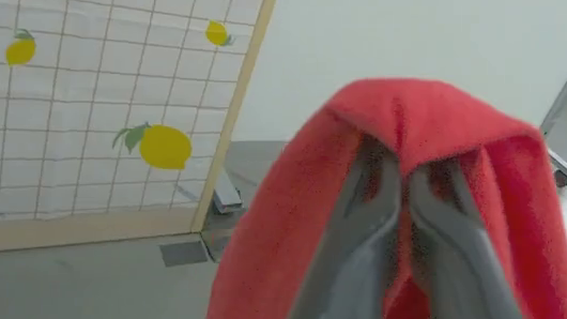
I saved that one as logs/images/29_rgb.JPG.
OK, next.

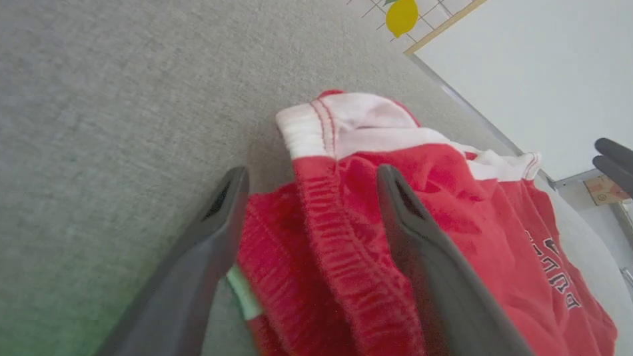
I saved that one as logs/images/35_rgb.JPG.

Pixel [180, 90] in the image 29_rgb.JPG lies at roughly 79 centimetres from the camera.
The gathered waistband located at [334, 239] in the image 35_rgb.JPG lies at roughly 10 centimetres from the camera.
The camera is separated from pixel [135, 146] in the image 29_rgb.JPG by 83 centimetres.
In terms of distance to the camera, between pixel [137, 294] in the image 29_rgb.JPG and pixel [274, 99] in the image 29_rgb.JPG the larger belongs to pixel [274, 99] in the image 29_rgb.JPG.
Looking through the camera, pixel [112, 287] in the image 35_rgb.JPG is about 8 centimetres away.
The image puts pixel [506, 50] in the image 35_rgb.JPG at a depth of 97 centimetres.
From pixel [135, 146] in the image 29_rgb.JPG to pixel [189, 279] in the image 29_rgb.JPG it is 25 centimetres.
